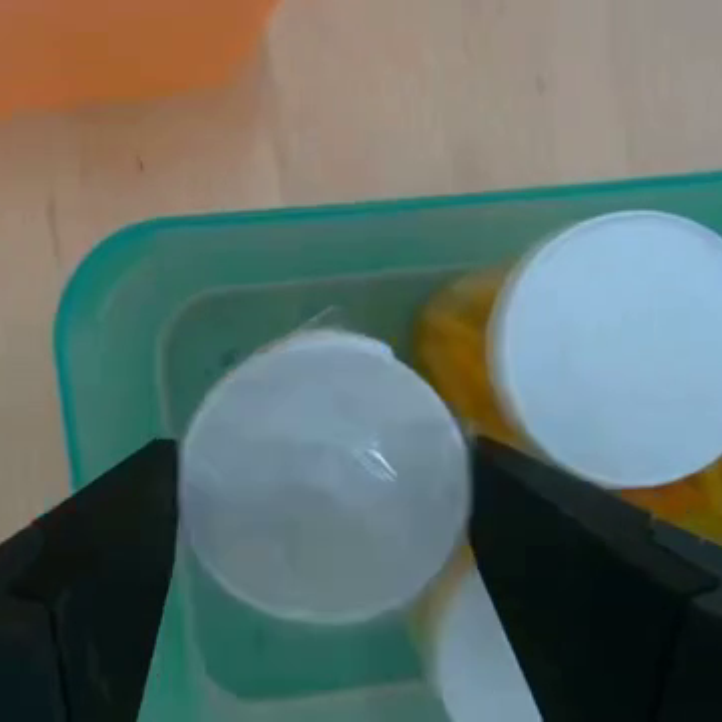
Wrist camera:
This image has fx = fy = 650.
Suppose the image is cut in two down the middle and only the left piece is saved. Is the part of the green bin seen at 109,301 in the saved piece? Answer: yes
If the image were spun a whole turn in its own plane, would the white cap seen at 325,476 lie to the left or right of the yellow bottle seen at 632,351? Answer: left
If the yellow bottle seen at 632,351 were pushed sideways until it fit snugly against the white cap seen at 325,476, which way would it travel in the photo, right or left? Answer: left
